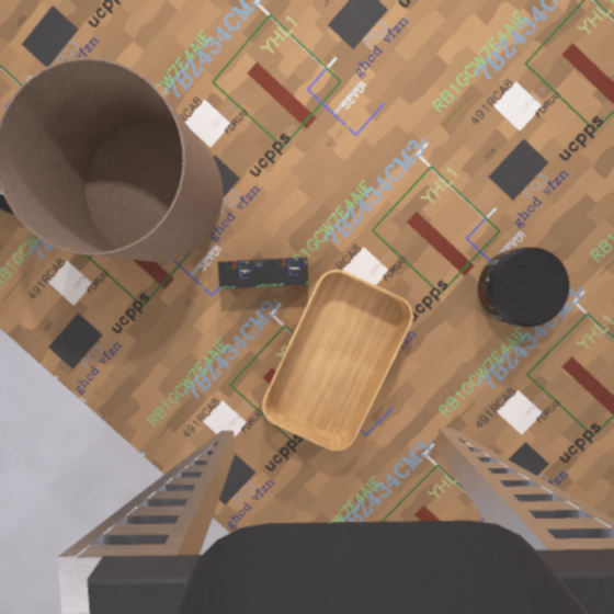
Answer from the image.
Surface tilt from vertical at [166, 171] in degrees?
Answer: Around 90°
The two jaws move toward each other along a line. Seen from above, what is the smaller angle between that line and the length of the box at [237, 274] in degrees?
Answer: Around 3°
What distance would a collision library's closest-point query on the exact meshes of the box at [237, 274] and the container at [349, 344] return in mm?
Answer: Around 8 millimetres
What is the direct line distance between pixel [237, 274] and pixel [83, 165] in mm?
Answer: Around 211 millimetres
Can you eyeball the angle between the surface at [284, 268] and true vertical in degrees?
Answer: Around 90°
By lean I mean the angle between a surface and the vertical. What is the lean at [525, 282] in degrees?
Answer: Around 90°
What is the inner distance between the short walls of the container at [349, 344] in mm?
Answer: Around 176 millimetres
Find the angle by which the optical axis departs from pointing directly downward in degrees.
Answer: Around 4°
